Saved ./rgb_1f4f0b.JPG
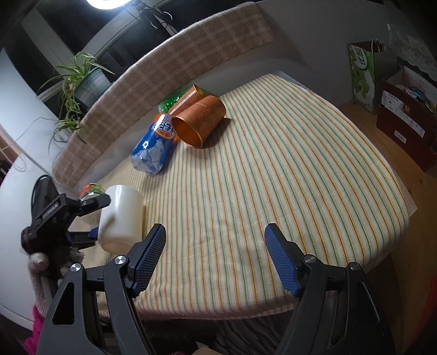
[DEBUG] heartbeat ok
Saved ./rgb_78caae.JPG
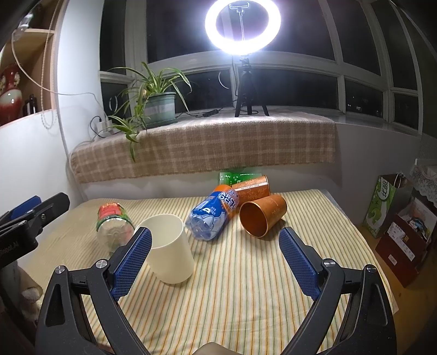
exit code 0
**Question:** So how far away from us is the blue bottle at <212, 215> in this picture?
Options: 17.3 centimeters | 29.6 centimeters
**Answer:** 29.6 centimeters

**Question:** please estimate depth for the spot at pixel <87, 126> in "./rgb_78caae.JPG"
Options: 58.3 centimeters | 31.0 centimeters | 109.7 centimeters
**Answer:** 58.3 centimeters

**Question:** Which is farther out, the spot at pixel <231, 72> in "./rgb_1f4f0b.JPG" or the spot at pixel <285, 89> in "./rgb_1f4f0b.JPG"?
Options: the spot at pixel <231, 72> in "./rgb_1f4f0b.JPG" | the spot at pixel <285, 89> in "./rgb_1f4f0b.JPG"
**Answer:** the spot at pixel <231, 72> in "./rgb_1f4f0b.JPG"

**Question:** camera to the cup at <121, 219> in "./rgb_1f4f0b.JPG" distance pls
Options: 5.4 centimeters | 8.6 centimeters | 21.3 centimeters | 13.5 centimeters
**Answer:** 21.3 centimeters

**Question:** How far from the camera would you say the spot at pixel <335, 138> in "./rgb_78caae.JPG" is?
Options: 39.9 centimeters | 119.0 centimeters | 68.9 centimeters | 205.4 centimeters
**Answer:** 39.9 centimeters

